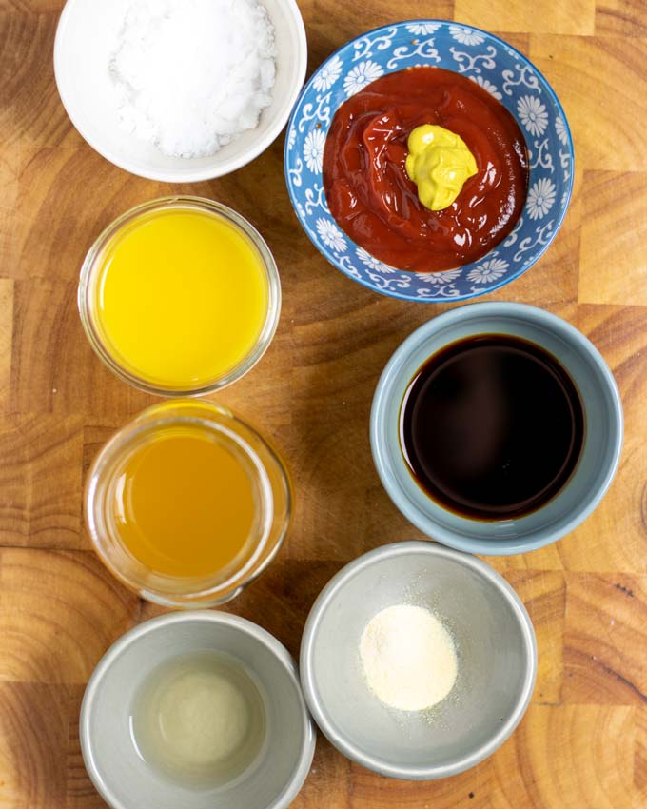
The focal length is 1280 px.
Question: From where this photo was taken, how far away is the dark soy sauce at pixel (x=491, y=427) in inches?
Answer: 20.4

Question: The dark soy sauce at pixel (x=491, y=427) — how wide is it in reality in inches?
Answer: 2.9

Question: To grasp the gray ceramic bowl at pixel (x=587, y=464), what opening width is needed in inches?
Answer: 3.9

